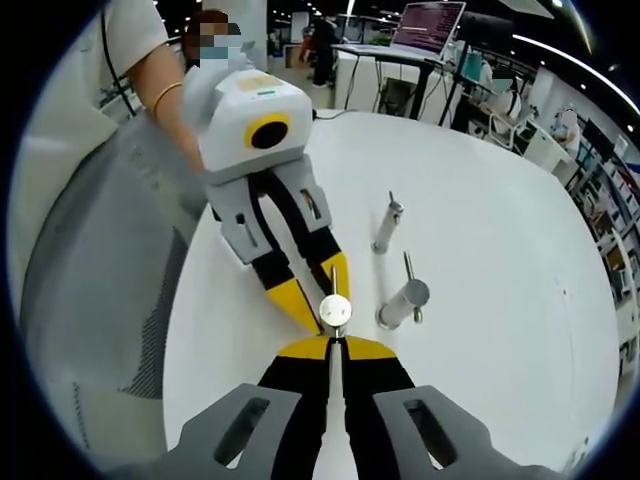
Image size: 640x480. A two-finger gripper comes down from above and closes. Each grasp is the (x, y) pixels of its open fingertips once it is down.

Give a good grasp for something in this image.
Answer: [[368, 293], [432, 311]]

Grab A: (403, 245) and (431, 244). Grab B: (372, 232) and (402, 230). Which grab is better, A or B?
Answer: B

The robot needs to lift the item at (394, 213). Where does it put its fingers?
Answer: [[366, 224], [404, 226]]

